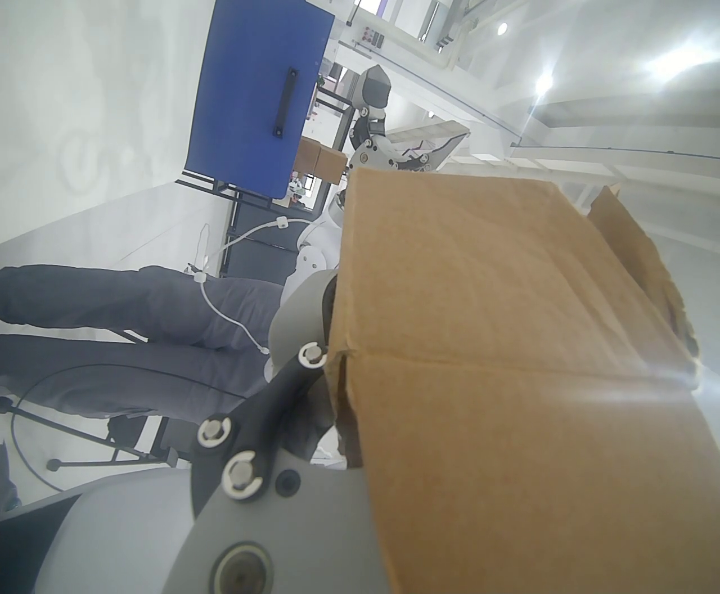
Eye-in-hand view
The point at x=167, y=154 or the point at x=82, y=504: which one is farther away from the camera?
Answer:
point at x=167, y=154
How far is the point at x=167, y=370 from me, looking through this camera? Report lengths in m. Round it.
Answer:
0.7
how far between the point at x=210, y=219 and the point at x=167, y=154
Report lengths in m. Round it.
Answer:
3.4
